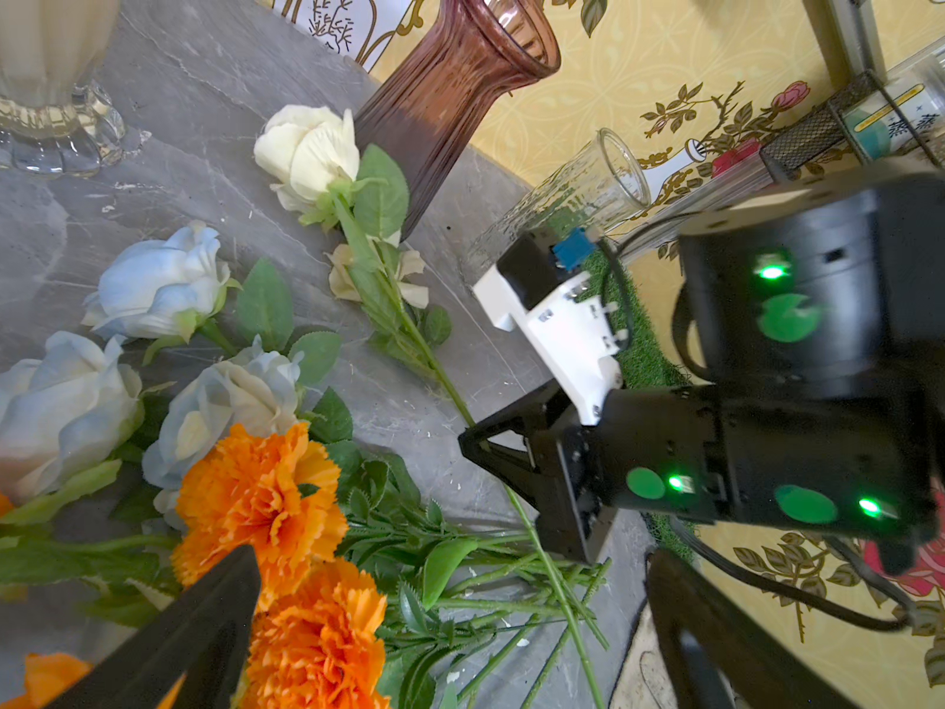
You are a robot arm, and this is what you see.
Q: If the camera moved only as far as the orange marigold located at (240, 503) is away, would it still fall short of the flower stem located at (209, 328)?
A: Yes
Q: Which border of the image, left or right, is nearer to the orange rose located at (55, 670)?
A: Left
Q: Which side edge, right or left, could the orange marigold located at (240, 503) reach only after the longer sideways trip?
A: Right
Q: For which would a laser rangefinder at the camera measure a shorter light flight time: the flower stem located at (209, 328) or the orange rose located at (55, 670)?
A: The orange rose
Q: Measuring in pixels up from the bottom edge of the photo, is the orange marigold located at (240, 503) at a lesser height than the orange rose located at (55, 670)?
A: No
Q: Which side of the flower stem located at (209, 328) do I put my fingers on to slide it closer to the gripper, right or left, in the camera view?
A: Left
